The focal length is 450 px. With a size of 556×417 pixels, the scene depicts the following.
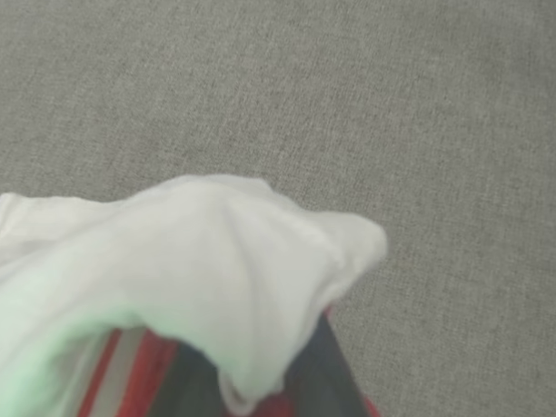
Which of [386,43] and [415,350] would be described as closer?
[415,350]

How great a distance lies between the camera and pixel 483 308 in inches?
7.07

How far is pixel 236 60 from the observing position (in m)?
0.241

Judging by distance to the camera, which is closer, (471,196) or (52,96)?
(471,196)

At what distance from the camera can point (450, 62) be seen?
0.780ft

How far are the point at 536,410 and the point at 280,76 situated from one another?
18.9cm

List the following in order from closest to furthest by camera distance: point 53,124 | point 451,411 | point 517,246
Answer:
point 451,411 < point 517,246 < point 53,124

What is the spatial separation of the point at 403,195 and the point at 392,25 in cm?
10.7

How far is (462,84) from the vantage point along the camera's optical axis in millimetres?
231

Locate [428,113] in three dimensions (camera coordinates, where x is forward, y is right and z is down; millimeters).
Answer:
(223, 74, -47)

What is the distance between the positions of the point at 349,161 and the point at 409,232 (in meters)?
0.043

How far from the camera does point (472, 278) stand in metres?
0.185

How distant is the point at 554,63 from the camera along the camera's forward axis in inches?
9.44

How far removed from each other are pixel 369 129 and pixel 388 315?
91mm

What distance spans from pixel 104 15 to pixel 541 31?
9.86 inches

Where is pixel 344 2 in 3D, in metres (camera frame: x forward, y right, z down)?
(0.260, 0.038, -0.118)

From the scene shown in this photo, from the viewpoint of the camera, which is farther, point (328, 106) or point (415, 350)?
point (328, 106)

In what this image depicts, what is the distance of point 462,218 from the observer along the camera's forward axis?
7.76 inches

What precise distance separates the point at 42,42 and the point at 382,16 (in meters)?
0.198

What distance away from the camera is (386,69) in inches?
9.27

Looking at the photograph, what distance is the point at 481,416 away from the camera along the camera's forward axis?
16.1 centimetres

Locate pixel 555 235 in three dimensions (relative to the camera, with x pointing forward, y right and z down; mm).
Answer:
(195, 122, 12)

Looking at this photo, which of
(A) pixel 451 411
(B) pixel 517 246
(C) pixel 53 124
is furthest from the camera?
(C) pixel 53 124
